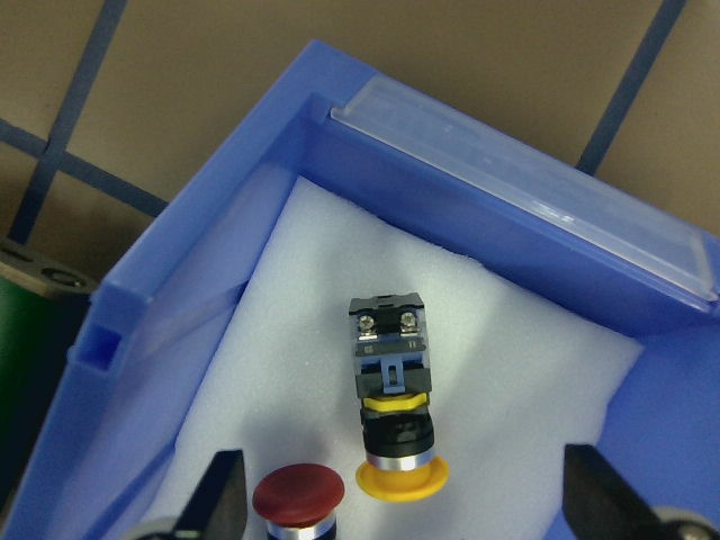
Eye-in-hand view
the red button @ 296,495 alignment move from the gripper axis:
Left 3.9 cm / down 4.0 cm
